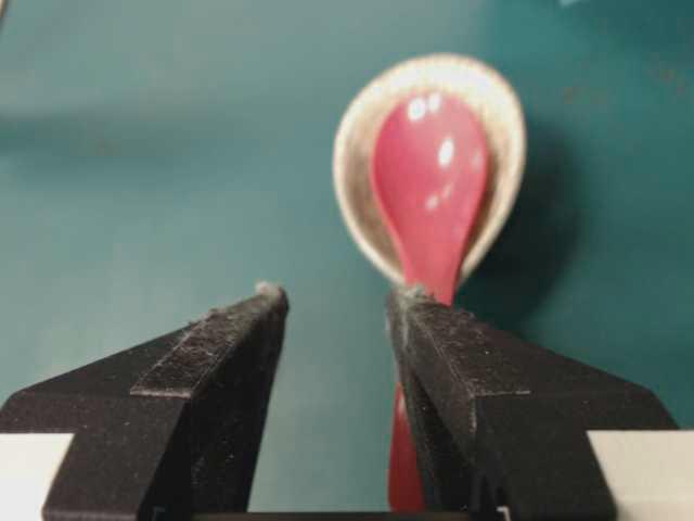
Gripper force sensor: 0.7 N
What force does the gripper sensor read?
0.7 N

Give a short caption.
Gripper above a pinkish-red spoon on a dish

From the camera's point of view, is the small speckled dish near (352, 163) or the point at (190, 176) farther away?
point at (190, 176)

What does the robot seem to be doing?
reaching to grasp the spoon

Kindly provide the distance between the point at (188, 302) and the point at (60, 359). Report lengths in mm. Number only.
58

From this vantage point, how far off is the point at (294, 124) in mm? Number only.
301

Let me know the depth of the pink spoon near (428, 179). Report lengths in mm. Number only.
240

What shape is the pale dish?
oval

